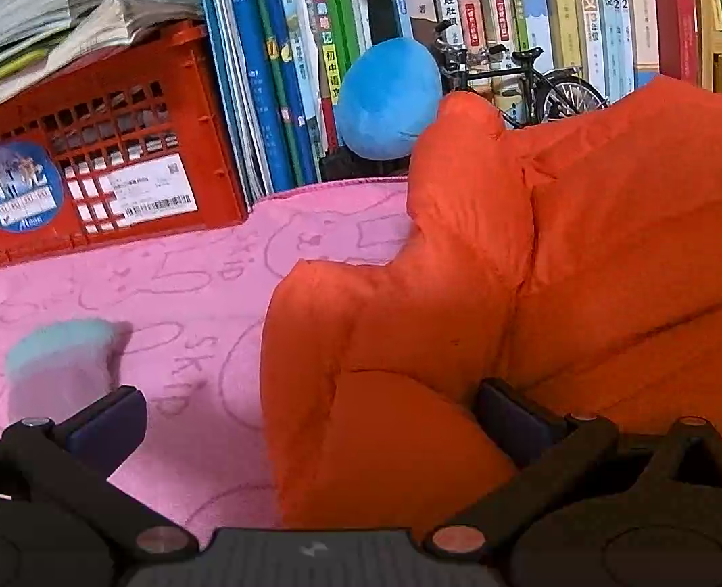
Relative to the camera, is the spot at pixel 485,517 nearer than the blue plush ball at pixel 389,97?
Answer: Yes.
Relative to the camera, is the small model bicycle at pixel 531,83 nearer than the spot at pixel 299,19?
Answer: No.
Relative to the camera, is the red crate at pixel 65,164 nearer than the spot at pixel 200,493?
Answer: No.
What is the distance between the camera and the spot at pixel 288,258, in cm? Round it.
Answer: 28 centimeters.
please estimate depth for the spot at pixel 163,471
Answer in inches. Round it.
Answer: 6 inches.
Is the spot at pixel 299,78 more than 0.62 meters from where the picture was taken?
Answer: No.
